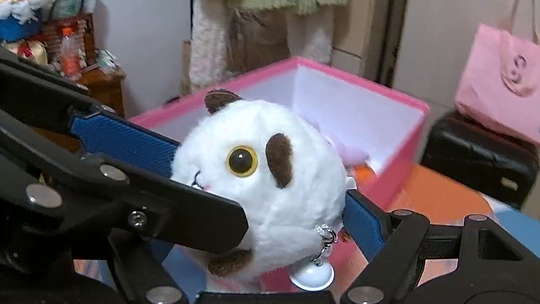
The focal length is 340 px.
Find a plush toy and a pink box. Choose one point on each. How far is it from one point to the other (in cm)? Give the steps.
Plush toy: at (255, 154), depth ≈ 11.7 cm
Pink box: at (366, 115), depth ≈ 45.3 cm
Difference across the image ≈ 14.4 cm
Depth difference = 45.3 − 11.7 = 33.6 cm
Distance = √(difference across the image² + depth difference²) = √(14.4² + 33.6²) = 36.6 cm
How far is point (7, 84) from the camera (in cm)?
10.8
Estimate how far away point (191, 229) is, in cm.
9.7
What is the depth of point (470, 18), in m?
0.874
